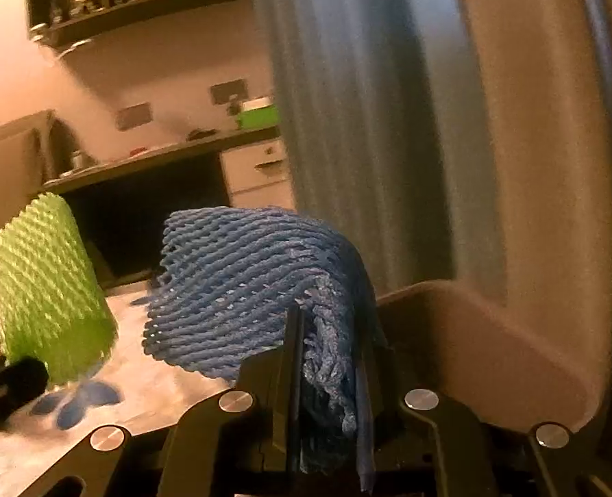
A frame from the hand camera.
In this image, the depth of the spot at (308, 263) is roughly 13 cm.
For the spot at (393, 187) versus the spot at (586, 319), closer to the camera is the spot at (586, 319).
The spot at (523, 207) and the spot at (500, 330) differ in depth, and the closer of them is the spot at (500, 330).
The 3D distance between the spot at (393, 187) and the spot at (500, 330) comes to 37 cm.
